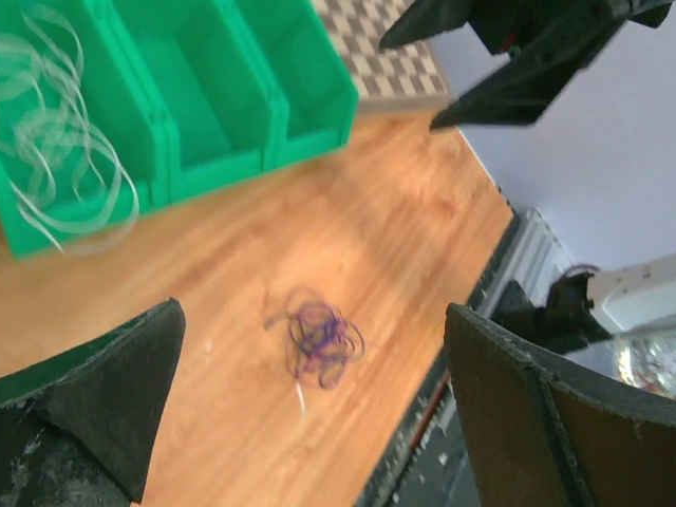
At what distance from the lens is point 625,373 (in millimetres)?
872

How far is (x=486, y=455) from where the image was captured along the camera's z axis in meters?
0.113

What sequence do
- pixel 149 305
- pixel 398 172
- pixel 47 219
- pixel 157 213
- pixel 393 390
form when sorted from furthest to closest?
1. pixel 398 172
2. pixel 393 390
3. pixel 157 213
4. pixel 149 305
5. pixel 47 219

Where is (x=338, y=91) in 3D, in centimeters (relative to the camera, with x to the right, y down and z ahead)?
(0.0, -18.1, 51.3)

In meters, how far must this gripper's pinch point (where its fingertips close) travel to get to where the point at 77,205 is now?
0.245

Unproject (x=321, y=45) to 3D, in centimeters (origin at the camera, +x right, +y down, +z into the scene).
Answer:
(-1.9, -22.9, 50.3)

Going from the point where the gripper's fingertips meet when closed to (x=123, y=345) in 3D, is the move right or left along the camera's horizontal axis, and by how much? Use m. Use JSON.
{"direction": "left", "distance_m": 0.039}

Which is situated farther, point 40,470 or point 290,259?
point 290,259

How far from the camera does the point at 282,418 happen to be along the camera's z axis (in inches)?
16.43

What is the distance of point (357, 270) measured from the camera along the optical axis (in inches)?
21.11

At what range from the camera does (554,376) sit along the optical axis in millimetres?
90

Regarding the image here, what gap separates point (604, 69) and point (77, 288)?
0.773m

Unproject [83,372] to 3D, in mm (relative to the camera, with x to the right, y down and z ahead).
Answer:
(-48, 23, 84)

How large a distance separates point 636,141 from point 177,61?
0.696 metres

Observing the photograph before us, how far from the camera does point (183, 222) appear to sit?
1.351ft

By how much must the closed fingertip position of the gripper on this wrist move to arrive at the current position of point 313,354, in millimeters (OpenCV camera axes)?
(-17, 83, 311)

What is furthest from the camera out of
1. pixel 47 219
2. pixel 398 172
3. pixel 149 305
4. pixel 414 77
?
pixel 414 77

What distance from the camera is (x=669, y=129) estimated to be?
710 millimetres

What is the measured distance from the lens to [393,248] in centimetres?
58.9

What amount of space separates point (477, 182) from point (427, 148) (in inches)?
4.98

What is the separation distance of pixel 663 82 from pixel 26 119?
80.4cm

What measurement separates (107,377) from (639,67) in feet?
2.706

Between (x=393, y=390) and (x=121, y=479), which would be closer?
(x=121, y=479)

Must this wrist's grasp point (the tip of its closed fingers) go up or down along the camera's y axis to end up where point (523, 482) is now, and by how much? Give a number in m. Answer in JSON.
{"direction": "down", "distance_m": 0.028}

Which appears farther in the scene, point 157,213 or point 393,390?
point 393,390

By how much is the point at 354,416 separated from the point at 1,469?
43.8 centimetres

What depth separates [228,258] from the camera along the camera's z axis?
1.415ft
